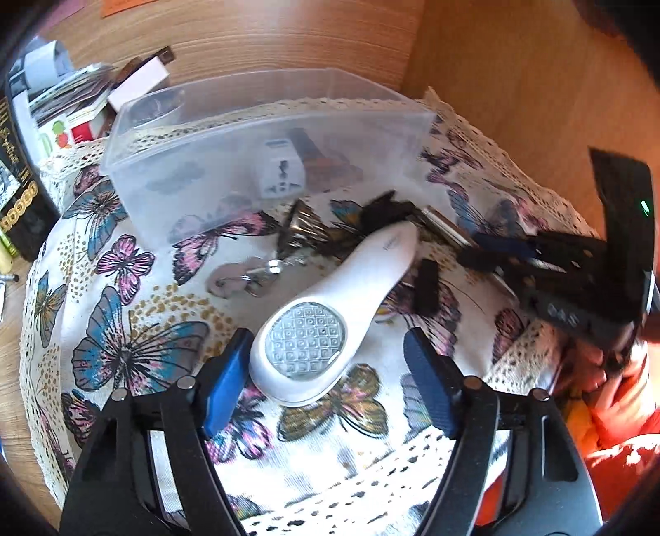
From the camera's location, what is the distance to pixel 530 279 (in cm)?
11.8

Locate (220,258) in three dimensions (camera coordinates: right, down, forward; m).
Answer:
(-0.069, -0.005, 0.148)

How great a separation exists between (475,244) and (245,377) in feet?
0.604

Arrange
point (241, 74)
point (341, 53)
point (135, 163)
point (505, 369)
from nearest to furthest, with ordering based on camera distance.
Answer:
point (135, 163) < point (505, 369) < point (241, 74) < point (341, 53)

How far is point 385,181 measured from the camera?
22.8cm

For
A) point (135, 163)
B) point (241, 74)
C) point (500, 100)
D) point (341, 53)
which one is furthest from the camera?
point (341, 53)

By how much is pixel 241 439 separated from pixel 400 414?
0.260 ft

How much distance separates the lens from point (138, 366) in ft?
0.325

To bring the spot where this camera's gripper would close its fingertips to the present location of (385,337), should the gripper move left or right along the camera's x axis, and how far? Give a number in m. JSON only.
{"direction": "right", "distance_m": 0.031}

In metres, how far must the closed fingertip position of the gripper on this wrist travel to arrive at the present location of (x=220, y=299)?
0.064

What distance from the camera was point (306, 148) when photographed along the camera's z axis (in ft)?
0.507

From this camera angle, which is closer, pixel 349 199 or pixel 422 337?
pixel 422 337

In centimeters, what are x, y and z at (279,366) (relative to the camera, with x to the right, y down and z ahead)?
(-2.0, 3.9, 9.3)

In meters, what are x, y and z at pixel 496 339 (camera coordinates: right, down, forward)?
(0.116, 0.051, 0.143)

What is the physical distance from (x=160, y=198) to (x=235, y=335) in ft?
0.295

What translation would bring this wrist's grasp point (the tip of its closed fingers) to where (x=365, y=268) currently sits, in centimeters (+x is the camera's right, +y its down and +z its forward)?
(1.8, -3.4, 0.0)

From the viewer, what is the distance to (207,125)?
9.26 inches

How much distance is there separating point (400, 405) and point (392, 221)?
12.1 centimetres

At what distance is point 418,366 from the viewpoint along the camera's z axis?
94 mm

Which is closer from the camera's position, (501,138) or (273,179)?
(273,179)

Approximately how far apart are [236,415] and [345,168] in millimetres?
186

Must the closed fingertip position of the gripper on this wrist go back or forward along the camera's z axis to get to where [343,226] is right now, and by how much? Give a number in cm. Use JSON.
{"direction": "forward", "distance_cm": 5.2}

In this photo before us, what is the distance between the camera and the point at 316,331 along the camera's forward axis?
0.338 ft

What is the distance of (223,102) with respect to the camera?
0.223m

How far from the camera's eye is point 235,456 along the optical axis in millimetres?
86

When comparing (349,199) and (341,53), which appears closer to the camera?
(349,199)

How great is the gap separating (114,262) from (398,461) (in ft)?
0.692
